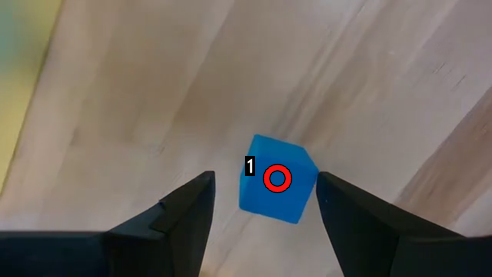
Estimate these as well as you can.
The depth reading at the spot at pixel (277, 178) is 4.3 inches.
